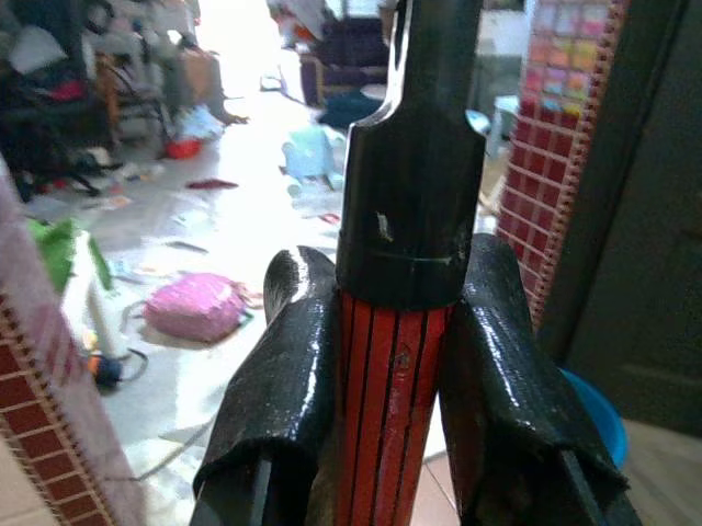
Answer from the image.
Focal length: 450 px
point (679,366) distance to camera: 37.8 inches
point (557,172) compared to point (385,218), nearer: Point (385,218)
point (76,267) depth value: 37.9 inches
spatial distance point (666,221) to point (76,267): 47.3 inches
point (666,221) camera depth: 33.3 inches
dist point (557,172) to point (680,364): 20.5 inches
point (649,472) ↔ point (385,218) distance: 46.7 inches
